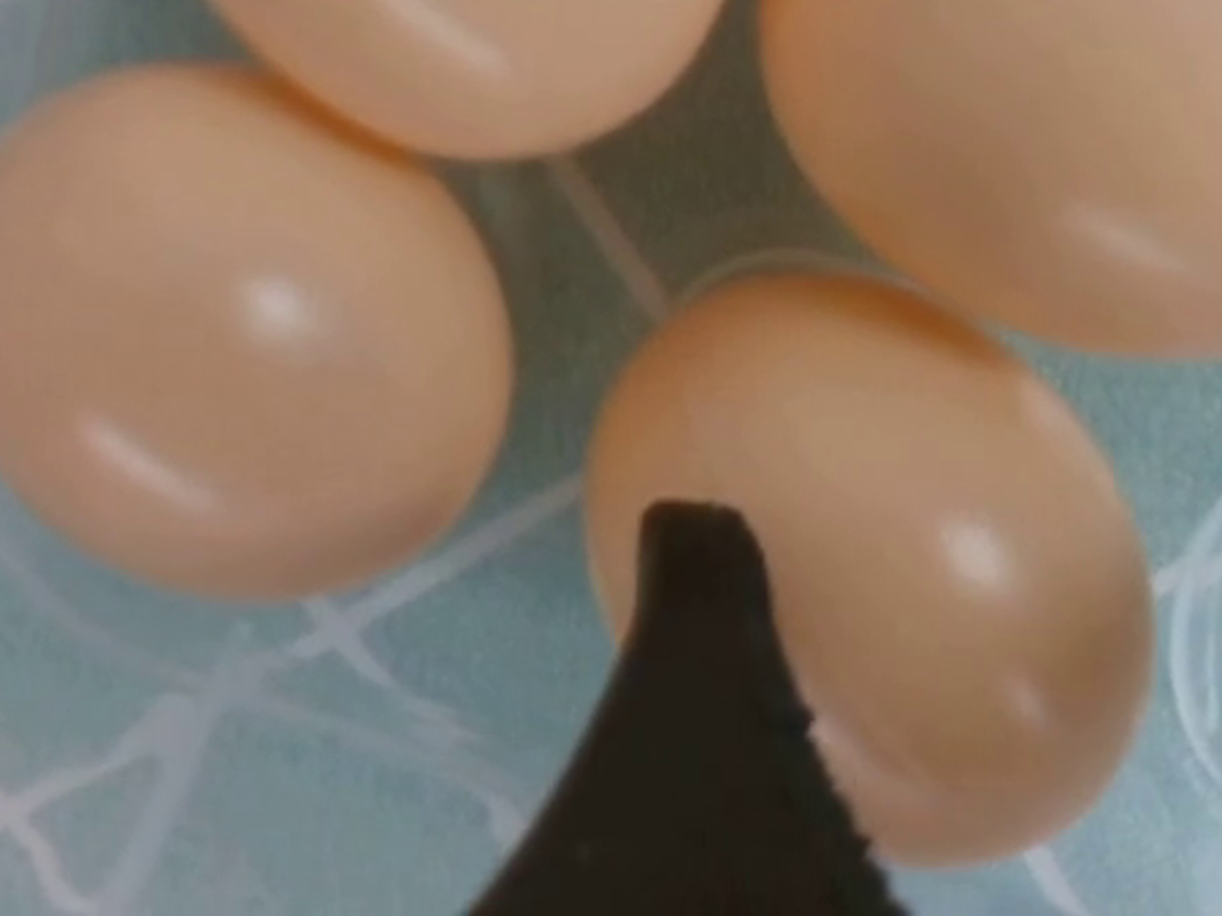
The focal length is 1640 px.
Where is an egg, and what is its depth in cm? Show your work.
Pixel: (876, 567)
Edges: (640, 353), (1123, 751)
Apparent span = sqrt((1123 - 640)**2 + (751 - 353)**2) = 626 px
Physical span ~ 4.9 cm
Depth = focal length * physical span / apparent span = 1640 * 4.9 / 626 = 12.8 cm
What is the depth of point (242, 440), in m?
0.12
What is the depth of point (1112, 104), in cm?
10.8
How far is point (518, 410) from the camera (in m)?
0.17
